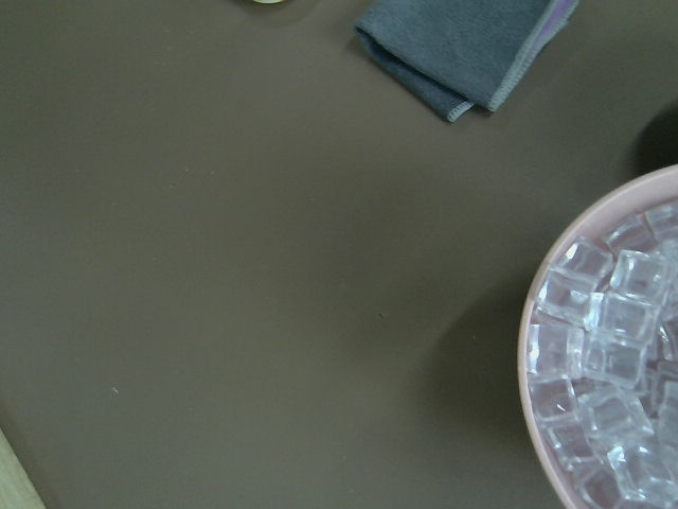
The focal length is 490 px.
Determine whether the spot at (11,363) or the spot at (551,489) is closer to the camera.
the spot at (551,489)

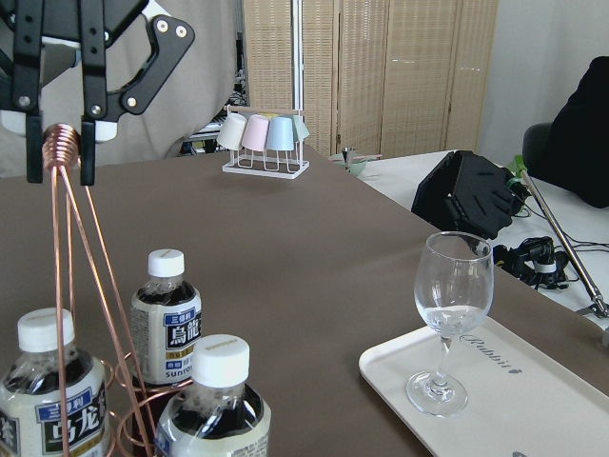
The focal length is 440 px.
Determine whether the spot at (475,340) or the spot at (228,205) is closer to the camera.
the spot at (475,340)

